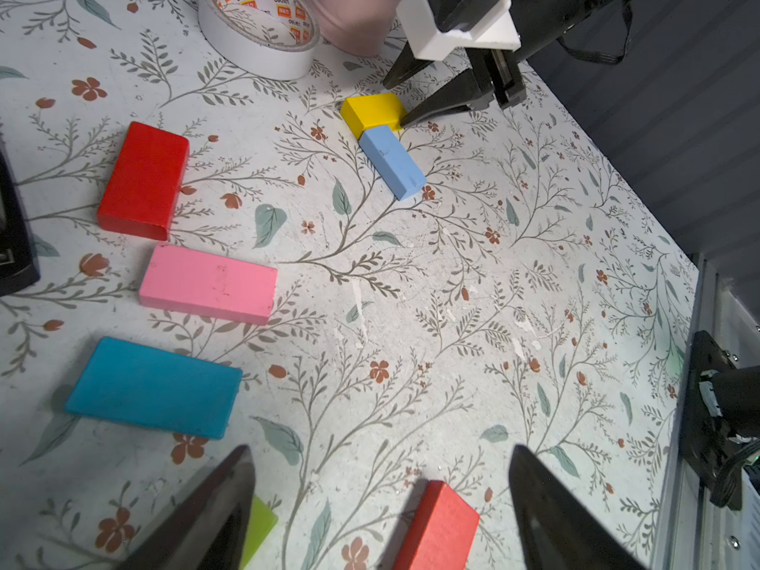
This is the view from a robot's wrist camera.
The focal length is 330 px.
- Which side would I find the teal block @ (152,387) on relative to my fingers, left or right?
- Going by the photo, left.
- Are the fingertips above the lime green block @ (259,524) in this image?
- Yes.
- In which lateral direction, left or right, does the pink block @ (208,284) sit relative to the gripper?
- For the pink block @ (208,284), it's left.
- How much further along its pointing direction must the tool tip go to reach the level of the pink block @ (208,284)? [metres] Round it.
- Looks like 0.09 metres.
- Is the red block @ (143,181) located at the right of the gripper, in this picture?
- No
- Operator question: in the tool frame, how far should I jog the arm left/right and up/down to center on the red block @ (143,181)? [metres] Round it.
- The alignment correction needed for the red block @ (143,181) in the tool frame is 0.13 metres to the left and 0.05 metres up.
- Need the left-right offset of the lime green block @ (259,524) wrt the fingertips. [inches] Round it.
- For the lime green block @ (259,524): 2 inches to the left.
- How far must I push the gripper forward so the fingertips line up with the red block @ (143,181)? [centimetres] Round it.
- 11 centimetres more.
